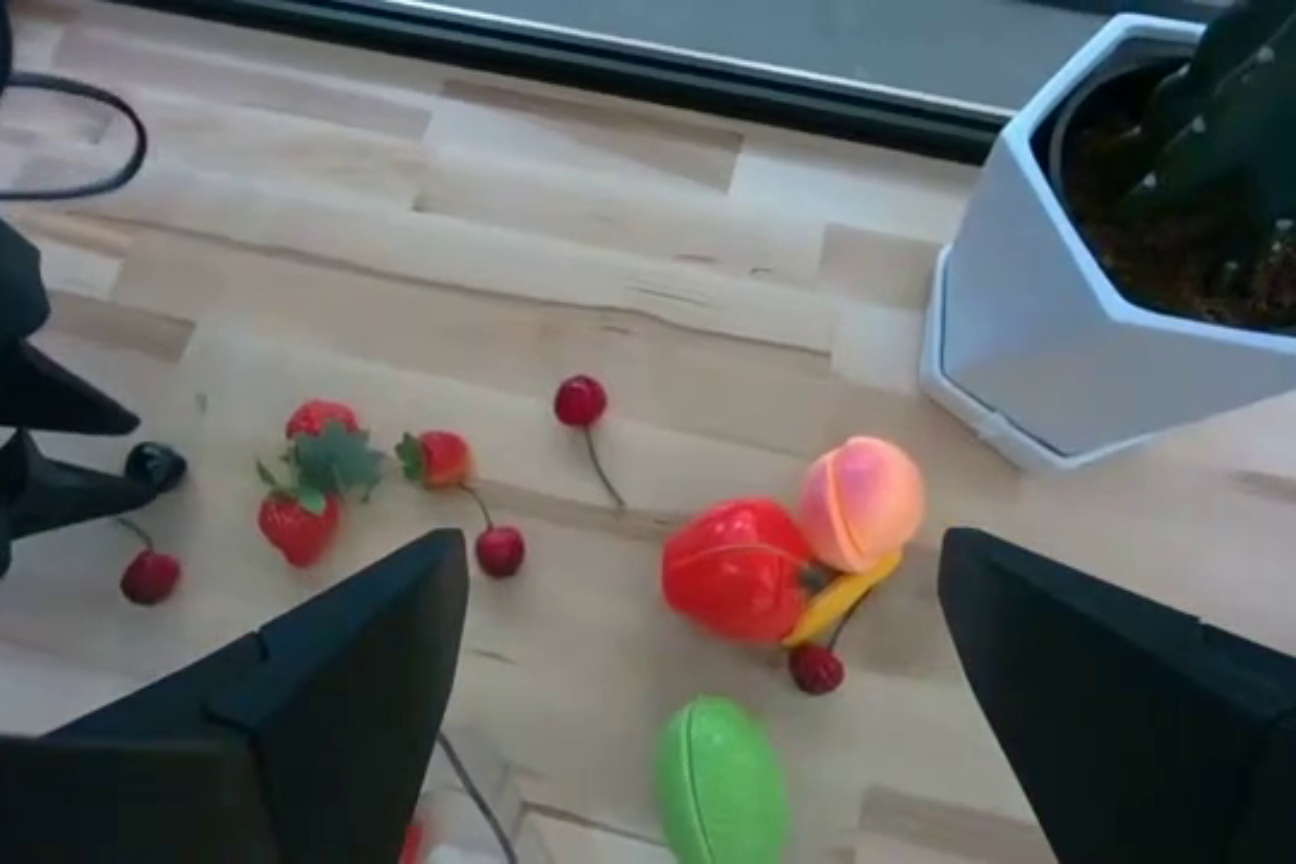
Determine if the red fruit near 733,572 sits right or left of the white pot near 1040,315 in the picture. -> left
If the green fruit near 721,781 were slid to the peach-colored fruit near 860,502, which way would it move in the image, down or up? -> up
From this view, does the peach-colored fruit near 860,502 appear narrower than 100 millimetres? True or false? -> true
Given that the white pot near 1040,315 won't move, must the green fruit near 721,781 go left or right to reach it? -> right
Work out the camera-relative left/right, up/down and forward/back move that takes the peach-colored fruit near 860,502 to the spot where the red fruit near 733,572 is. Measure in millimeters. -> left by 54 millimetres; down by 26 millimetres; back by 15 millimetres
